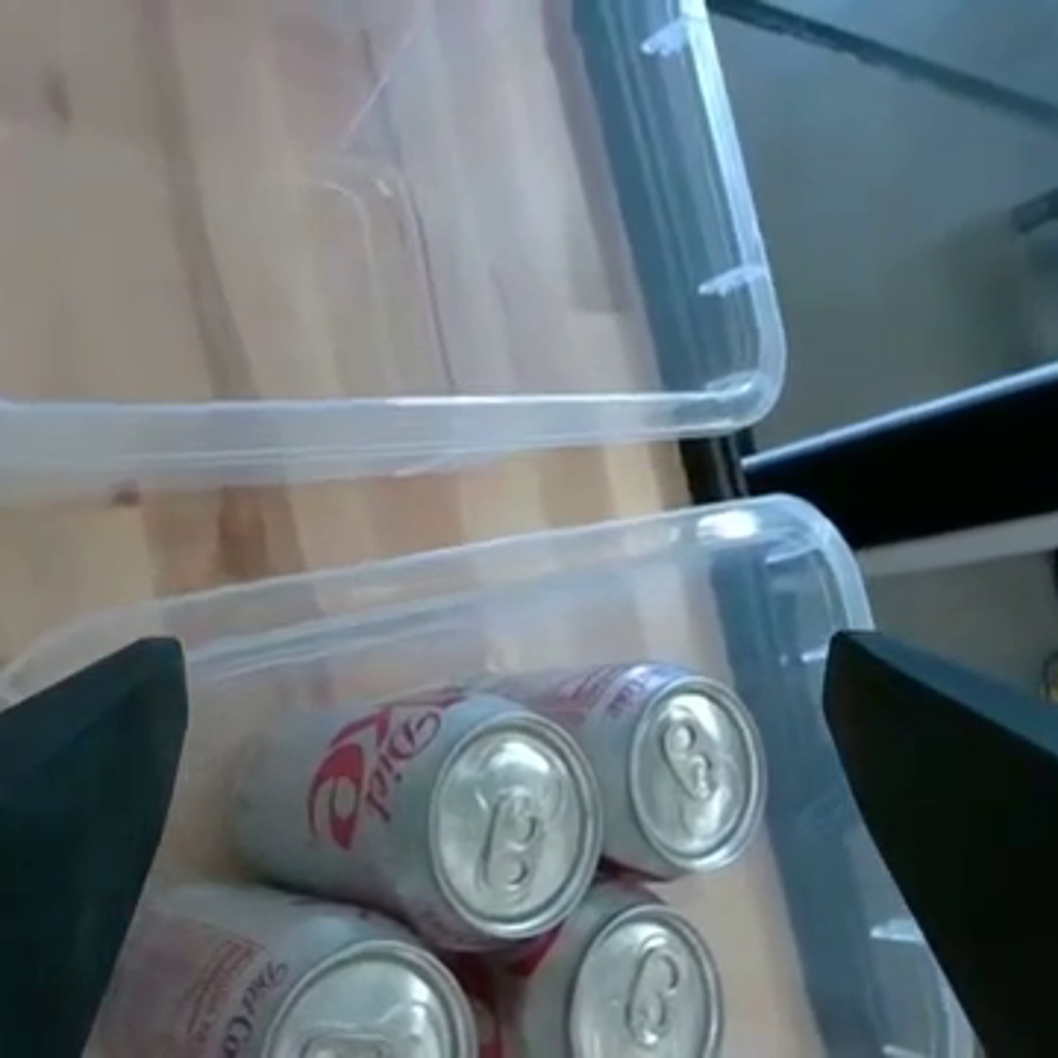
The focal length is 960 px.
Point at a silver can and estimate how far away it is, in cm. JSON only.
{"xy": [662, 730], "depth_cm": 27.3}
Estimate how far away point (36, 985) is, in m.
0.076
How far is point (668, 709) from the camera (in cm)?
27.7
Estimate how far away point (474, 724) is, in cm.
24.0
